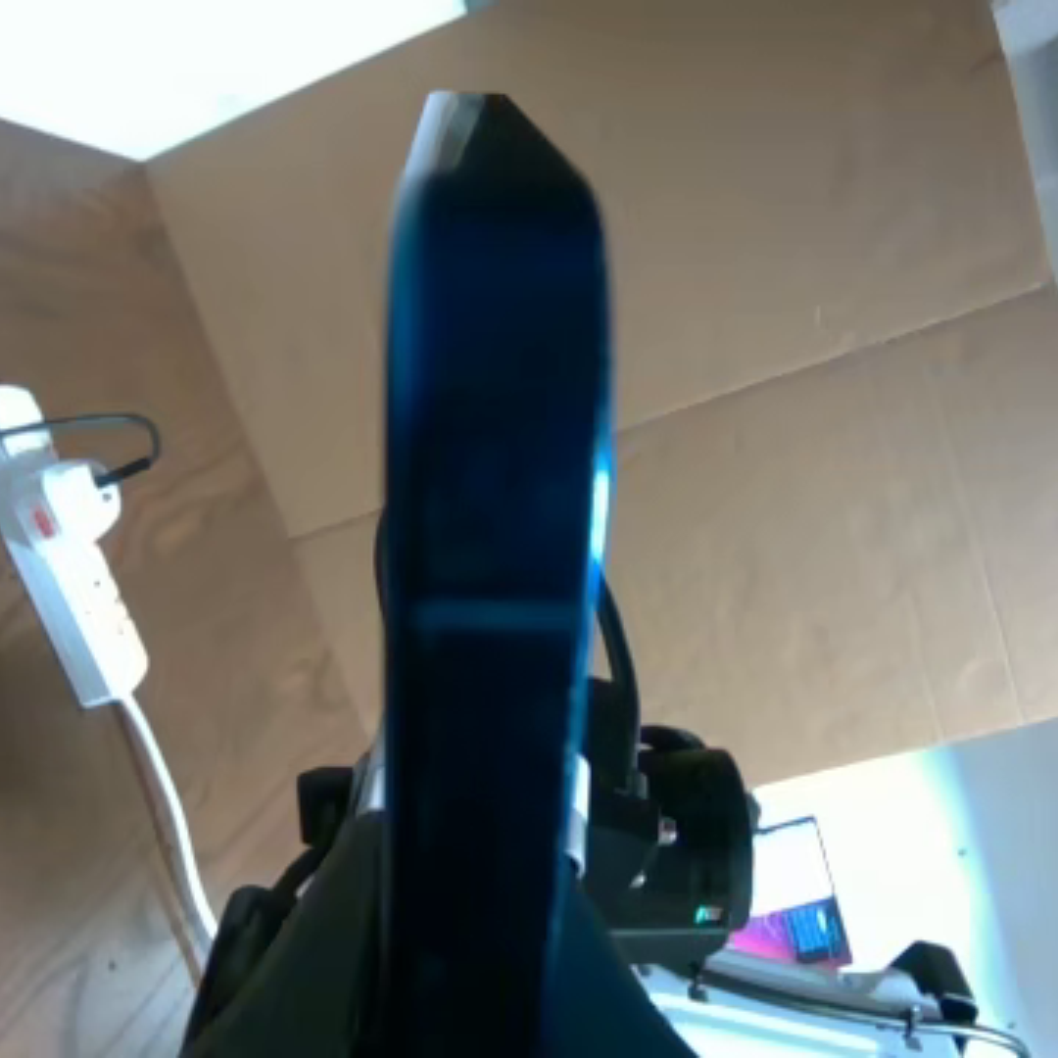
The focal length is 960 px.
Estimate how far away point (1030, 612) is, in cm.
90.9
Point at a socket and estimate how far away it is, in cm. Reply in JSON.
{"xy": [66, 559], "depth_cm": 58.9}
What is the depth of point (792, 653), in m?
0.952
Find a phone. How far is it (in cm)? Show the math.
Pixel: (498, 504)
Edges: (382, 574), (599, 578)
Apparent size = sqrt((599 - 382)**2 + (578 - 574)**2) = 217 px
True size ~ 1.2 cm
Depth = focal length * true size / apparent size = 960 * 1.2 / 217 = 5.3 cm
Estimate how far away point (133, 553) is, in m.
0.719
